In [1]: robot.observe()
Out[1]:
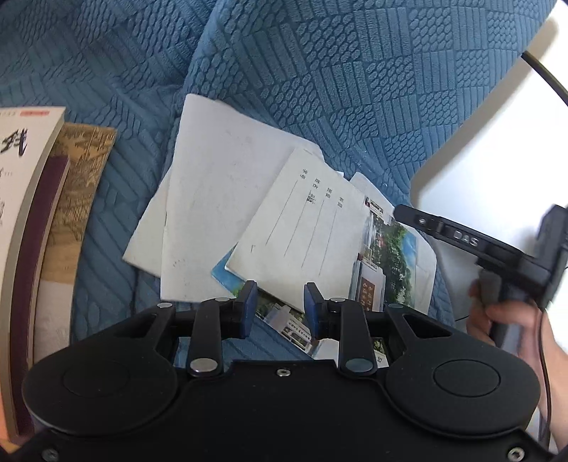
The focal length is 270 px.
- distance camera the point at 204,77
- Relative to the camera, the point at 204,77 sits at a depth of 22.5 cm.
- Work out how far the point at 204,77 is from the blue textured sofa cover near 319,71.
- The vector from the point at 204,77 to the blue textured sofa cover near 319,71 has a length of 12.4 cm.
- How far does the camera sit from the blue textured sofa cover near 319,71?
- The blue textured sofa cover near 319,71 appears at a camera distance of 25.3 cm.
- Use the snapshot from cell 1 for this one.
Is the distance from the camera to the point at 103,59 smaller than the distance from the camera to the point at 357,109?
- Yes.
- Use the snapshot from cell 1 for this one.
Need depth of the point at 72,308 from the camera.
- The point at 72,308 is at a depth of 11.3 cm.
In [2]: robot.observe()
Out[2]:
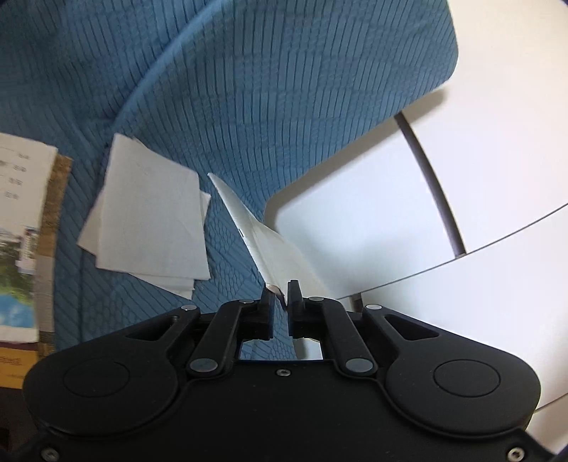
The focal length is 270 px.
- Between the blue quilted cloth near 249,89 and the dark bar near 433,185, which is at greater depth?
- Of the blue quilted cloth near 249,89 and the dark bar near 433,185, the one sitting further away is the dark bar.
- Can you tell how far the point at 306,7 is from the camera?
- Along the camera's viewing axis, the point at 306,7 is 25.7 cm out.
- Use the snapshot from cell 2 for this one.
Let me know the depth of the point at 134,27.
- The estimated depth of the point at 134,27 from the camera is 25.0 cm.
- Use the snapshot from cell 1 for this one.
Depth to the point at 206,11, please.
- The depth of the point at 206,11 is 20.5 cm.
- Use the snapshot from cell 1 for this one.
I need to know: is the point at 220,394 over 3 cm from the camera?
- Yes.
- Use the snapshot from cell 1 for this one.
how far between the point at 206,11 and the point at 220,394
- The estimated distance from the point at 220,394 to the point at 206,11 is 31.8 cm.
